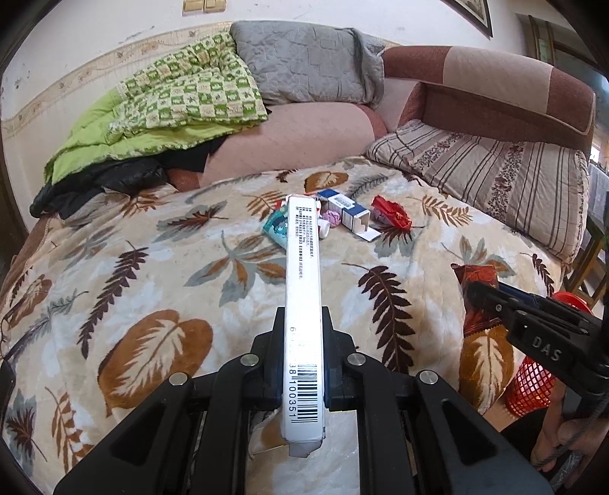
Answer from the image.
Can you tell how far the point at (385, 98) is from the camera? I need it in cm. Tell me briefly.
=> That's 77 centimetres.
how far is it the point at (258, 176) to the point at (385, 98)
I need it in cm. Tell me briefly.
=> Somewhere around 66 centimetres.
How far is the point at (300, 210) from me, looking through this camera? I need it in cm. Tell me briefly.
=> The depth is 11 centimetres.
